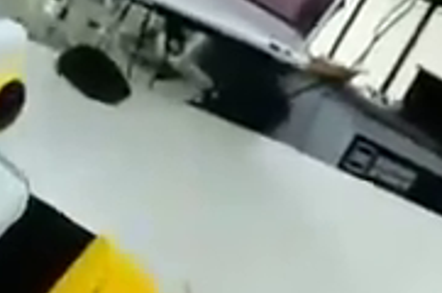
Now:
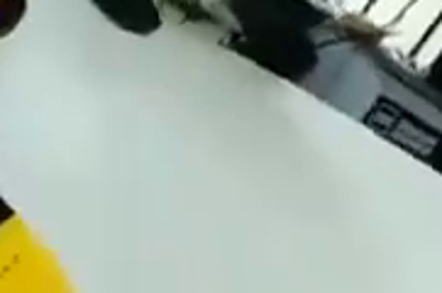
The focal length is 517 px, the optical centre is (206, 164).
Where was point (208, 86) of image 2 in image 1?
[184, 145]
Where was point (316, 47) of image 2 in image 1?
[288, 96]
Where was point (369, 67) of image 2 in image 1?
[342, 108]
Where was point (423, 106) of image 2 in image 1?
[399, 140]
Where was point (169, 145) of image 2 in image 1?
[151, 205]
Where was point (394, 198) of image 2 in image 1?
[375, 234]
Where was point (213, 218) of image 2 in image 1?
[199, 271]
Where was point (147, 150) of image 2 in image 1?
[130, 212]
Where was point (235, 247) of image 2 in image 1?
out of view
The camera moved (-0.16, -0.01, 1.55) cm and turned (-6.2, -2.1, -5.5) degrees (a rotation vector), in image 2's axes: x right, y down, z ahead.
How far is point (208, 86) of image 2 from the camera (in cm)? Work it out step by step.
In image 1: (184, 145)
Lens distortion: small
With the camera's turn undone = (184, 145) rotated by (6.2, 2.1, 5.5) degrees = (207, 88)
Parallax in y = 88 - 86 = 2 px, too small to triangulate
Depth ~ 50.5 cm
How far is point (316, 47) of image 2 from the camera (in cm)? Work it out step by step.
In image 1: (288, 96)
Lens distortion: small
With the camera's turn undone = (288, 96) rotated by (6.2, 2.1, 5.5) degrees = (318, 47)
Parallax in x = 318 - 316 = 2 px, too small to triangulate
Depth ~ 262.5 cm
